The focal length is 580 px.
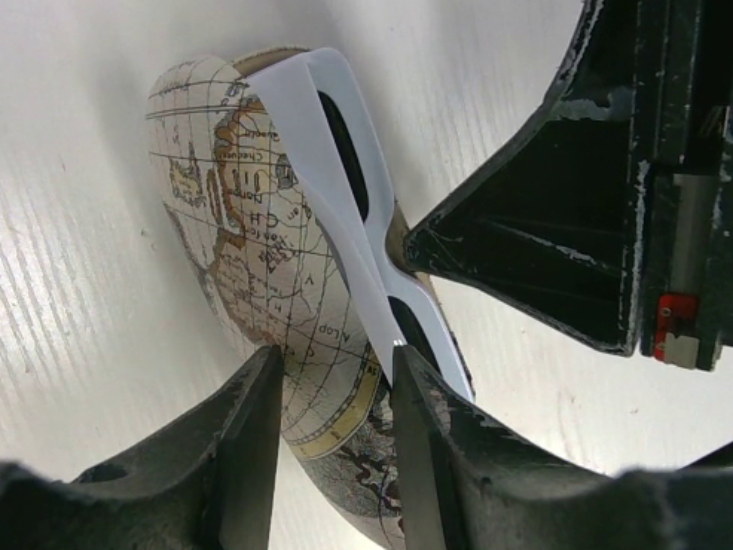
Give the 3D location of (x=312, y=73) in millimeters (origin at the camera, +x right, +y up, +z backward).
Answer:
(-17, 63, -181)

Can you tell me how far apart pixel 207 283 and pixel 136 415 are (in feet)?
0.25

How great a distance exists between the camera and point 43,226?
17.9 centimetres

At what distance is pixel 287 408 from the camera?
147 millimetres

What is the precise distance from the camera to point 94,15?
0.580 feet

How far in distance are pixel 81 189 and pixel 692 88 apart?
0.17 m

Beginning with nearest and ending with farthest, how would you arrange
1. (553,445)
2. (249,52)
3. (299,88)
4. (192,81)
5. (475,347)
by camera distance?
(192,81) → (299,88) → (249,52) → (475,347) → (553,445)

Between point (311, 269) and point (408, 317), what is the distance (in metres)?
0.08

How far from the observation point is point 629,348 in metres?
0.14

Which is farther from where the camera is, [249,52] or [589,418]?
[589,418]

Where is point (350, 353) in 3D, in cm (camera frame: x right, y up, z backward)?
(-0.4, -1.9, -13.9)

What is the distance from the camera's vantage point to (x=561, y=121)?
13.6cm

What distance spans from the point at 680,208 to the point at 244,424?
97 millimetres

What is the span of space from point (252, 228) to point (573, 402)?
0.647 feet

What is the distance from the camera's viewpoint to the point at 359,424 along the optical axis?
0.14 metres

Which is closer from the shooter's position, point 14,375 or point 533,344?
point 14,375

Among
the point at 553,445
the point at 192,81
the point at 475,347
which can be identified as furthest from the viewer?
the point at 553,445

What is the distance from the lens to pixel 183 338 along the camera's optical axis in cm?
20.0

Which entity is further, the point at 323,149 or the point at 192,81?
the point at 323,149

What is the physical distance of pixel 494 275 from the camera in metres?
0.18

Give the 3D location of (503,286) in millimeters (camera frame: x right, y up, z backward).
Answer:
(40, -3, -174)

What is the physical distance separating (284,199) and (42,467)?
5.37 inches

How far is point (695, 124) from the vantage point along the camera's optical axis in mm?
115
